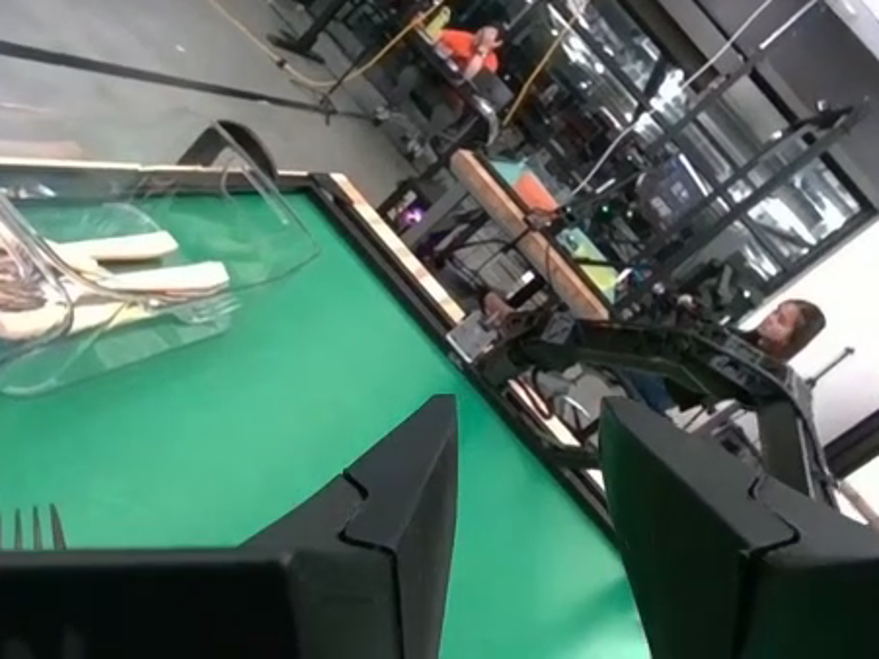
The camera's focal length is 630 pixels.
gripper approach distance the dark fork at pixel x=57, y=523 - 17.0 cm
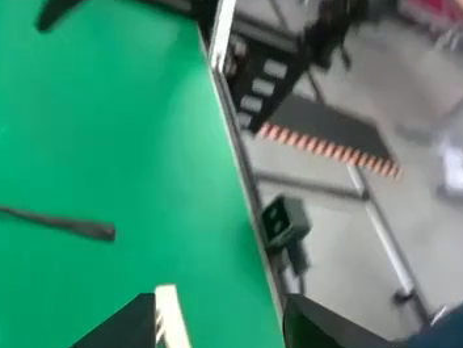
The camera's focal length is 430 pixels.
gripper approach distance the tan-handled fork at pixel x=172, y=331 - 20.5 cm
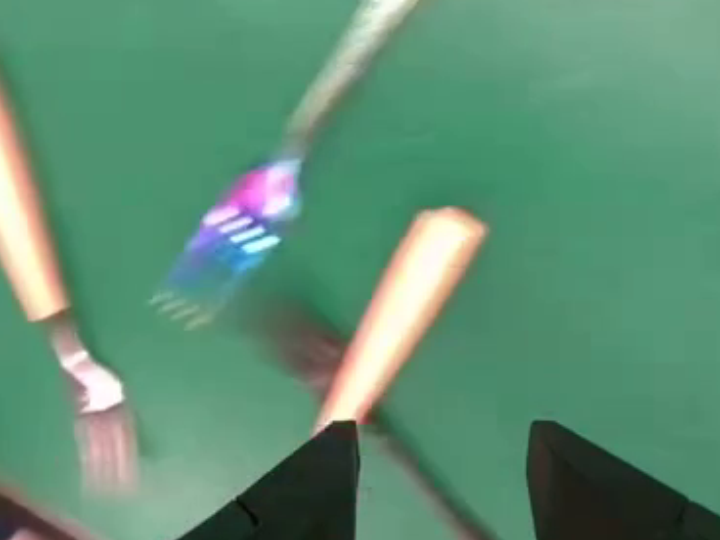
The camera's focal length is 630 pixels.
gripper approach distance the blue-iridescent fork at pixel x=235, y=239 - 16.8 cm
